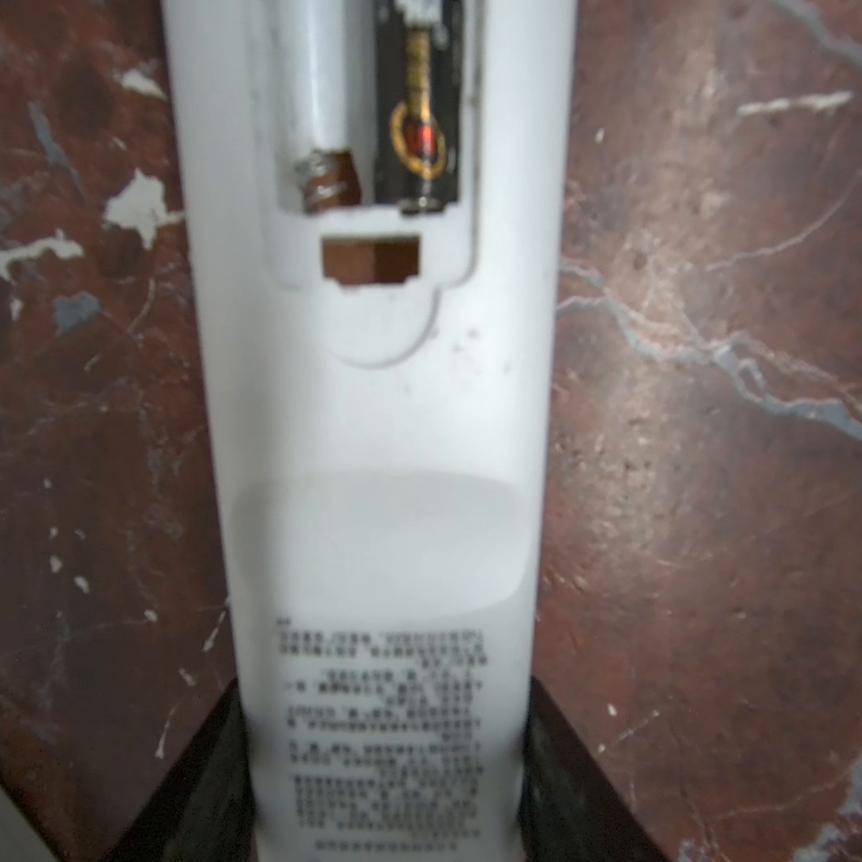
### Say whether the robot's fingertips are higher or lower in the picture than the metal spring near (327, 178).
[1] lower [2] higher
1

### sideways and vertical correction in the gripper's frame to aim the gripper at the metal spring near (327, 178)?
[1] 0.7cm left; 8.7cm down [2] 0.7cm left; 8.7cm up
2

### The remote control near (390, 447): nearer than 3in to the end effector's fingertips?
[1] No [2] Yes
2

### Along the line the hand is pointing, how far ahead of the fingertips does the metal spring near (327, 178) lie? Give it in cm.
0.6cm

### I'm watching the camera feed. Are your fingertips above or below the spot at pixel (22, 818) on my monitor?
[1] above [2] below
1

